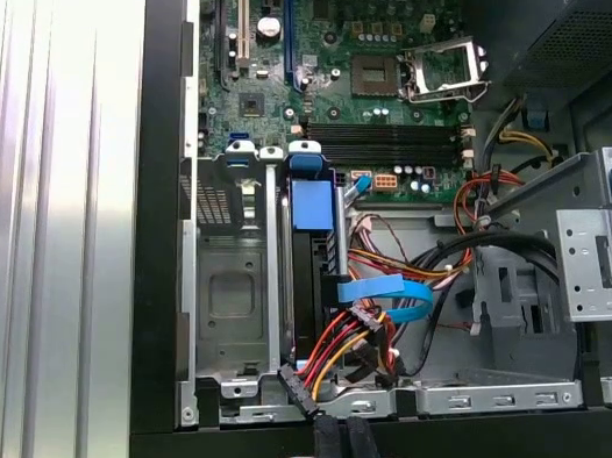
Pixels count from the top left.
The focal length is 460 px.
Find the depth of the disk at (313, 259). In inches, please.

Looks like 9 inches.

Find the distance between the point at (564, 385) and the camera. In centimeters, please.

I'd estimate 22 centimeters.

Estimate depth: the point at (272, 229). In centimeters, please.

Around 24 centimeters.

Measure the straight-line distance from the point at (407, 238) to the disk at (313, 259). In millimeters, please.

Close to 186 millimeters.

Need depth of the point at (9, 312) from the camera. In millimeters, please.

Around 361 millimeters.

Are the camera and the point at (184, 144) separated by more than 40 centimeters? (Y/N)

N

